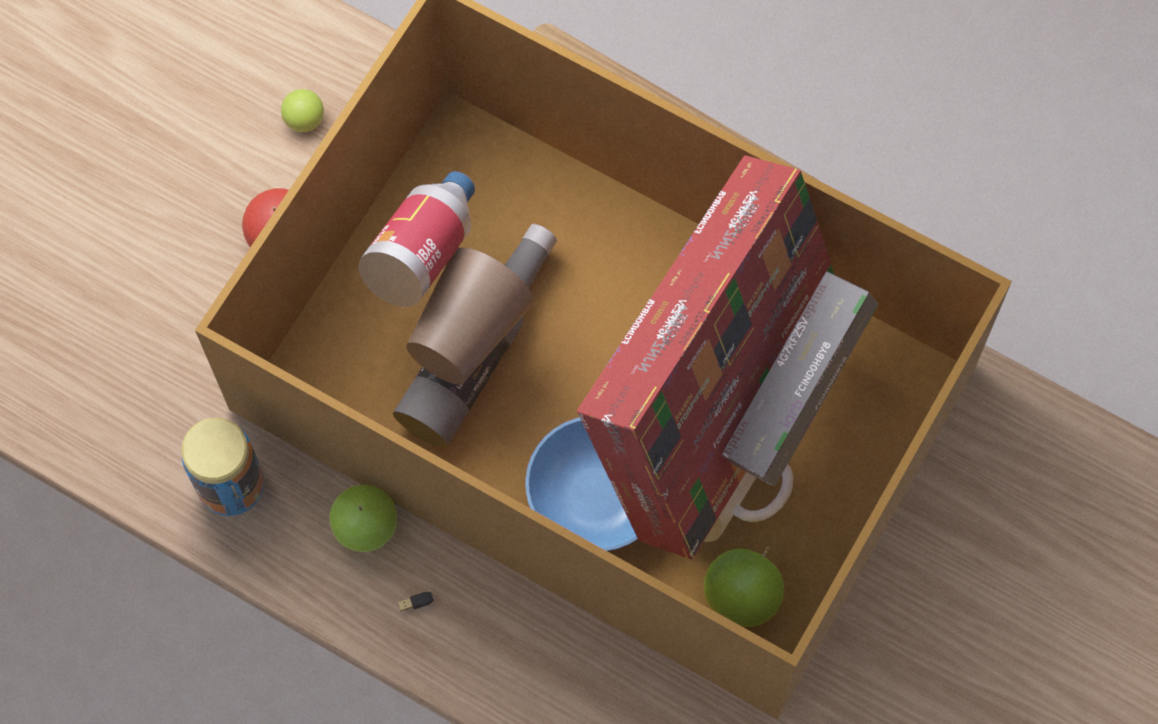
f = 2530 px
Tell me if the cup at <468, 315> is wider than 0.2 ft. Answer in JSON.
=> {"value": true}
What's the actual width across the jar at <223, 466>, in feet? Answer in JSON.
=> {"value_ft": 0.2}
Work out how long the cup at <468, 315> is. Measure in feet. Answer in JSON.
=> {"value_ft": 0.4}
The cup at <468, 315> is how far from the camera, in feet? Answer in JSON.
=> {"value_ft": 7.5}
